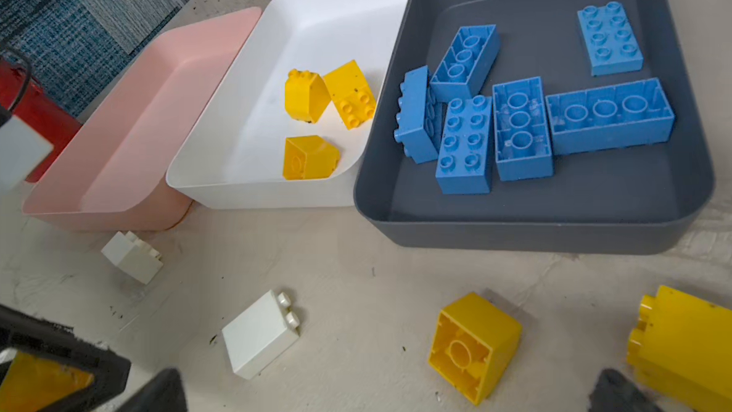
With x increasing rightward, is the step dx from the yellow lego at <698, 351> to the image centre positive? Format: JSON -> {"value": "no"}
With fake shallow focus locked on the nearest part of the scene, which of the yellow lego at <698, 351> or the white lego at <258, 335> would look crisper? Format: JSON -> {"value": "the yellow lego"}
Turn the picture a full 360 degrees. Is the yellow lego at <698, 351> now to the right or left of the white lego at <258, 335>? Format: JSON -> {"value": "right"}
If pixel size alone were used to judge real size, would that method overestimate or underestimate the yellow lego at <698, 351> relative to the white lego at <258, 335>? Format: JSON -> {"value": "overestimate"}
